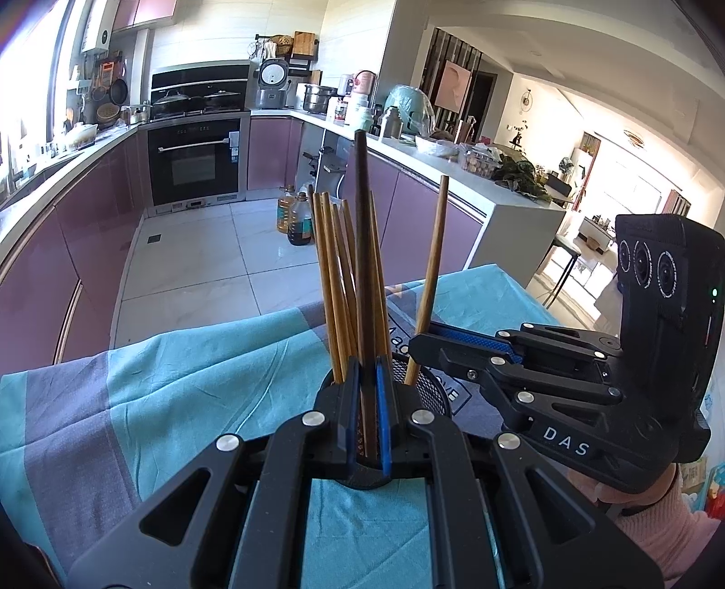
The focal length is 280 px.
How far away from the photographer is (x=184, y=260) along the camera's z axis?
140.8 cm

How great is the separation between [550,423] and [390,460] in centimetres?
7.3

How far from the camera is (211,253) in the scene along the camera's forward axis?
1516 millimetres

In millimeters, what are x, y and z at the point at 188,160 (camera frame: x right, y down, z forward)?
(-1309, -980, 1598)

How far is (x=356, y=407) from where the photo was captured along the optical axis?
8.2 cm

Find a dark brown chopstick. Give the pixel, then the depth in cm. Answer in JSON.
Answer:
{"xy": [362, 226], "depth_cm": 10.7}

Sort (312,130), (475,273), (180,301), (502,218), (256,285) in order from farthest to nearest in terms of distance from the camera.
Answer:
(312,130) > (256,285) > (180,301) > (502,218) > (475,273)

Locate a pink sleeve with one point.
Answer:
(656,530)

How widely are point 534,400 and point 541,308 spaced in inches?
17.71

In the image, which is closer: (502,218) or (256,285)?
(502,218)

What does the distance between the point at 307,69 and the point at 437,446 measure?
2.81 meters

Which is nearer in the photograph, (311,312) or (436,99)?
(311,312)

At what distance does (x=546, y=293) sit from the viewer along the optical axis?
2315 millimetres

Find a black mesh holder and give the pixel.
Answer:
(423, 385)

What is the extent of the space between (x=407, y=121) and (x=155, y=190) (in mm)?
1855

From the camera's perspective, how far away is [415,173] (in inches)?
34.65

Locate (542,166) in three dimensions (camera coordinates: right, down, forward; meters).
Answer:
(3.169, -2.257, 3.883)

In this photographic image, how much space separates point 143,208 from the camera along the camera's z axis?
156.8cm

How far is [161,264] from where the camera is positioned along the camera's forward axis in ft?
4.40

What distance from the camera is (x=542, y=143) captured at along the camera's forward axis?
3.72 metres
